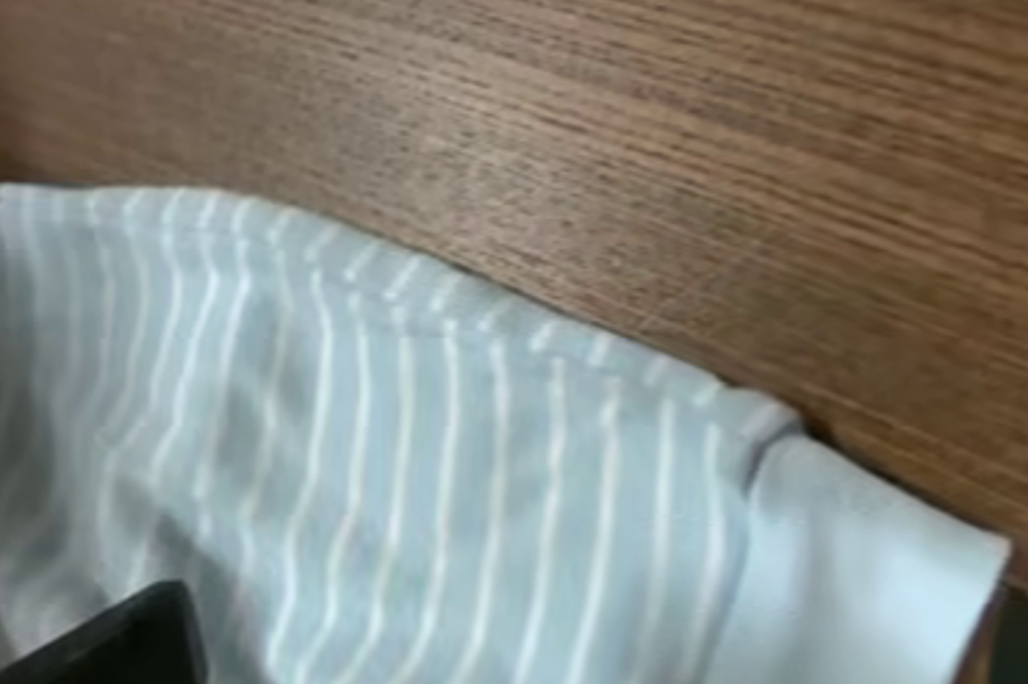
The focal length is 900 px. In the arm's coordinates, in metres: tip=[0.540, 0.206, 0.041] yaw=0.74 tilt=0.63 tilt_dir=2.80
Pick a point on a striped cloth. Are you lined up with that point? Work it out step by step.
Striped cloth: pixel (566, 594)
Where the gripper would land, going straight down: (712, 563)
Error right in the image ~ -0.025 m
Error up in the image ~ -0.007 m
Image right, in the arm's axes = (cos(yaw), sin(yaw)) = (cos(0.74), sin(0.74)) = (0.738, 0.674)
Image up, in the arm's axes = (-sin(yaw), cos(yaw)) = (-0.674, 0.738)
Move = error right * image right + error up * image up = -0.025 * (0.738, 0.674) + (-0.007) * (-0.674, 0.738) = (-0.014, -0.022) m
Target = tip + move = (0.540, 0.206) + (-0.014, -0.022) = (0.526, 0.184) m
Length of the move = sqrt((-0.014)**2 + (-0.022)**2) = 0.026 m
Lined up (within 0.02 m)? 0.026 >= 0.02, so no
